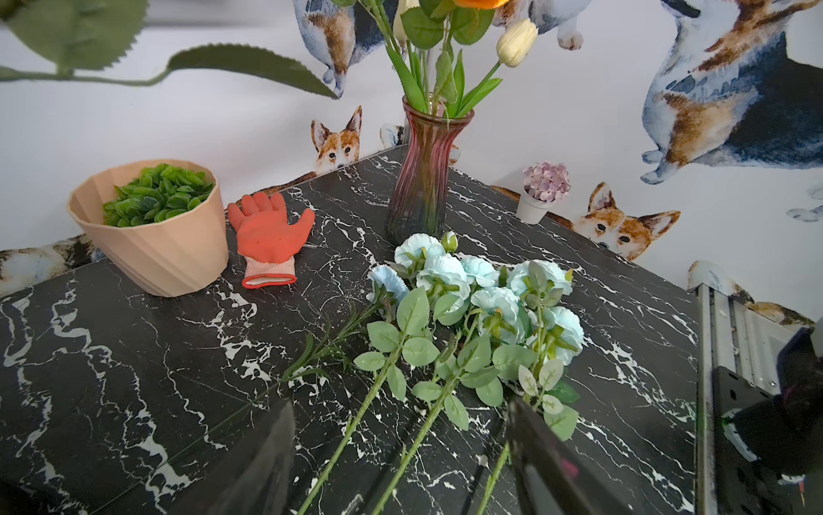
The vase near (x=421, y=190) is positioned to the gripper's right.
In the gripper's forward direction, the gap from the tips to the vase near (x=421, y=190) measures 357 millimeters.
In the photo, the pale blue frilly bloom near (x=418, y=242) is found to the right of the gripper.
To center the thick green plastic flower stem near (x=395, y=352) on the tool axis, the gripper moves 8 millimeters left and 140 millimeters down.
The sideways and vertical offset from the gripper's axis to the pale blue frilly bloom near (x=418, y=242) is 23 millimeters right and 92 millimeters down.
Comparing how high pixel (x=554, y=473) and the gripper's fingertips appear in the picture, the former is lower.
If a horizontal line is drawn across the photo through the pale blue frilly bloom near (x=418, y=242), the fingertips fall below it.
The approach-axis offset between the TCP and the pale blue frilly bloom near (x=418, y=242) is 323 millimeters.
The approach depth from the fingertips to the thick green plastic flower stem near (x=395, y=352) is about 166 millimeters.
